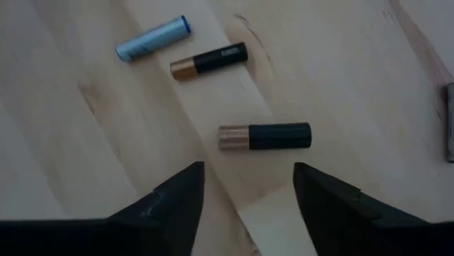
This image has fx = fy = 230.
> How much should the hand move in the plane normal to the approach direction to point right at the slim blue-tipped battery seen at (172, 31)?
left 4.2 cm and up 6.2 cm
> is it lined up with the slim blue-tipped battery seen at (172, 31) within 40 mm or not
no
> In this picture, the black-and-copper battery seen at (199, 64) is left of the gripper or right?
left
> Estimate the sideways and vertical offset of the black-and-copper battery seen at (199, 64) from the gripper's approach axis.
left 2.6 cm and up 4.5 cm
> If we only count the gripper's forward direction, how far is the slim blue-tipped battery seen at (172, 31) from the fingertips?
about 4.4 cm
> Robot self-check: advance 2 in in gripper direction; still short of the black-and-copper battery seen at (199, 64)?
no
